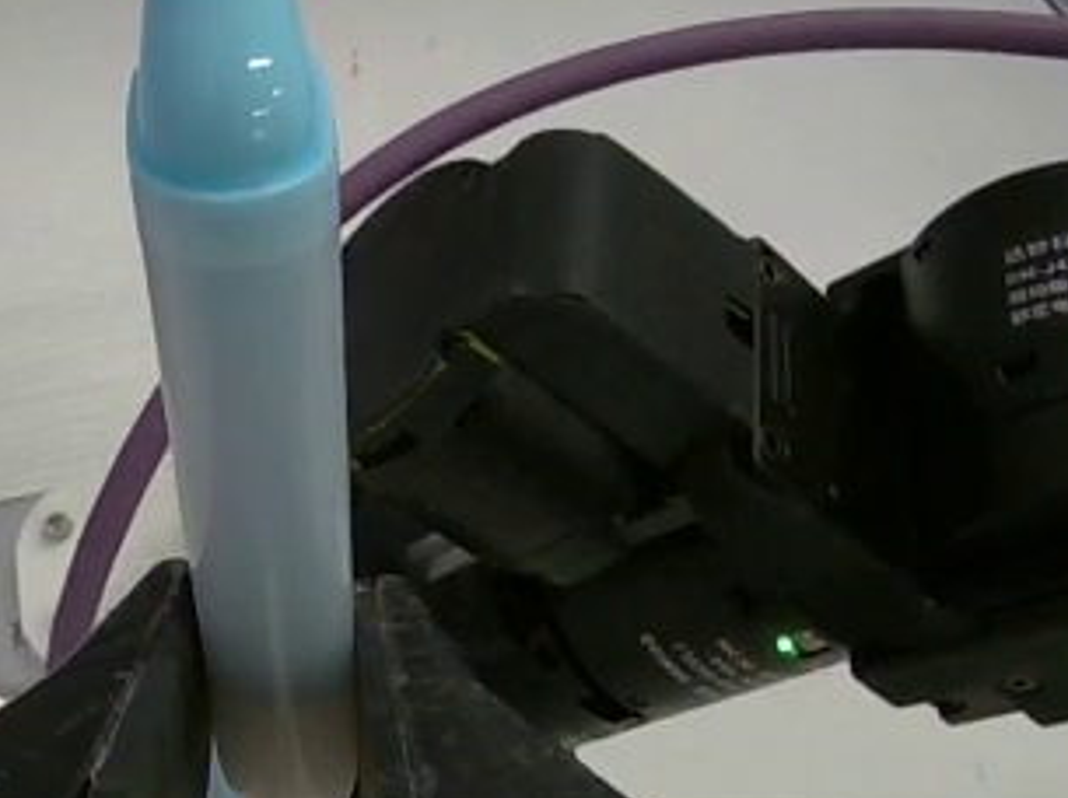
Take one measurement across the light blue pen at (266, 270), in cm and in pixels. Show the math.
True size ≈ 1.3 cm
Edge pixels: (149, 284), (337, 263)
Size in the image = √((337 − 149)² + (284 − 263)²) = 189 px
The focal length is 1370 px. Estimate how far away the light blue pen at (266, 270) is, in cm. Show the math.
Distance from the camera = focal length × true size / size in the image = 1370 × 1.3 / 189 = 9.4 cm
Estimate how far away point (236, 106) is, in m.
0.086
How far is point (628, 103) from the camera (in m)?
0.624
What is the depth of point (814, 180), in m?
0.635
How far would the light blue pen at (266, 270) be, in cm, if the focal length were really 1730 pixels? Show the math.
Distance from the camera = focal length × true size / size in the image = 1730 × 1.3 / 189 = 11.9 cm
